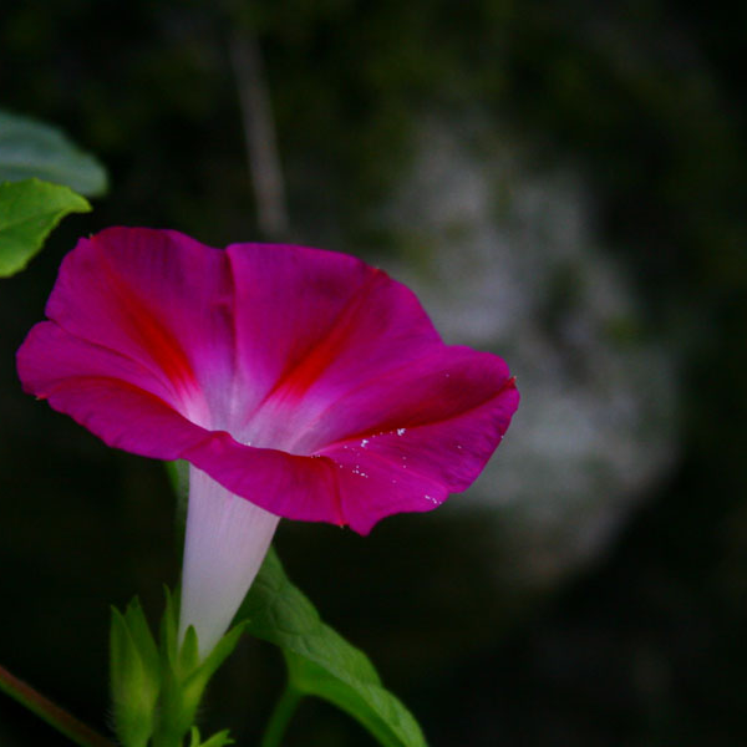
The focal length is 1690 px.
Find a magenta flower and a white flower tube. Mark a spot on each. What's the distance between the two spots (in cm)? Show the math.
Magenta flower: pixel (264, 392), depth: about 22.6 cm
White flower tube: pixel (219, 557), depth: about 21.5 cm
Difference in the image plane: about 2.2 cm
Depth difference = 22.6 - 21.5 = 1.1 cm
Total distance = sqrt(difference in the image plane^2 + depth difference^2) = sqrt(2.2^2 + 1.1^2) = 2.5 cm
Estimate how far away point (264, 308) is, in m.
0.227
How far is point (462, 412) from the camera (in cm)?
21.7
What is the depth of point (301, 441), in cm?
22.4
